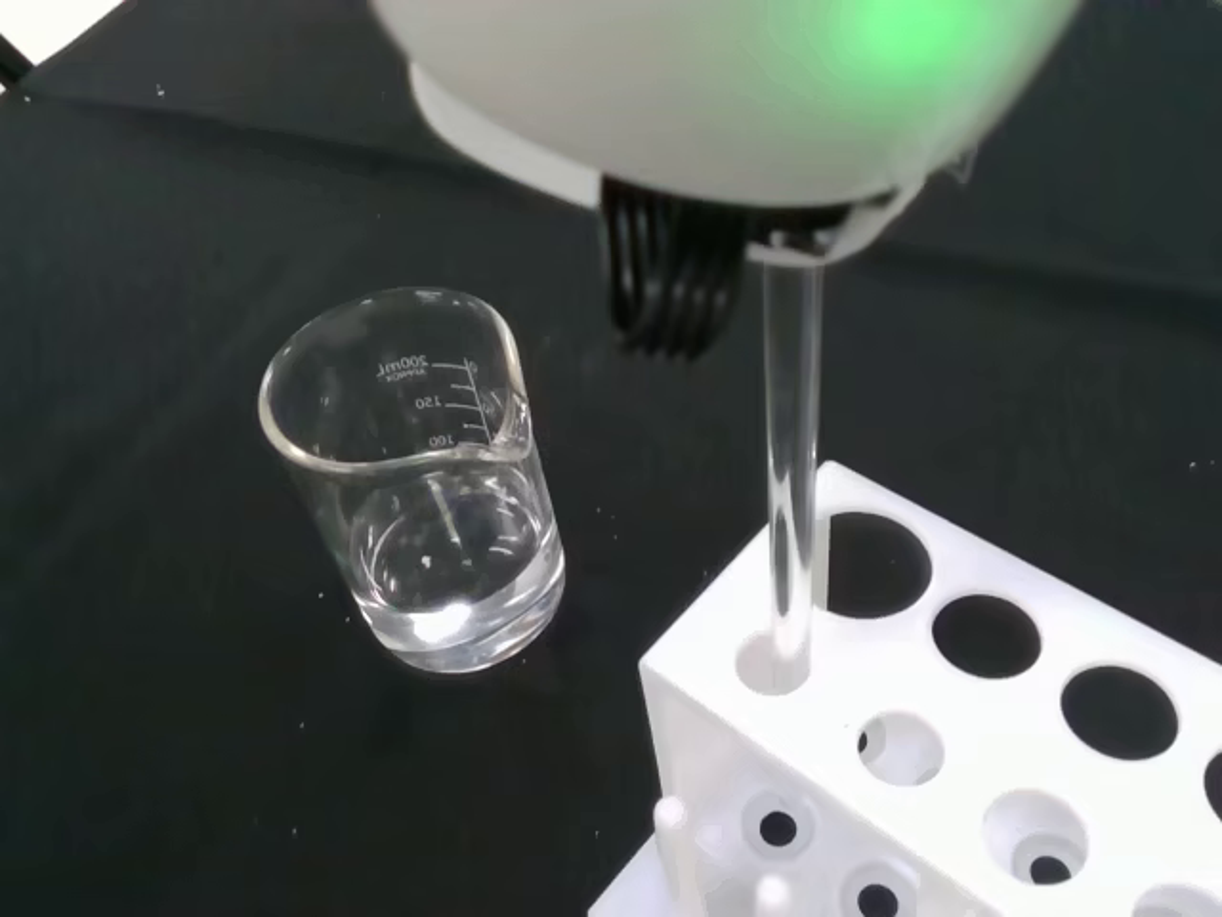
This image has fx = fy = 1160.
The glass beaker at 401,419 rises 100 mm from the work surface.
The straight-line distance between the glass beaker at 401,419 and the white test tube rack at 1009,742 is 198 mm.
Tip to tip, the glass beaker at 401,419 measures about 113 mm.
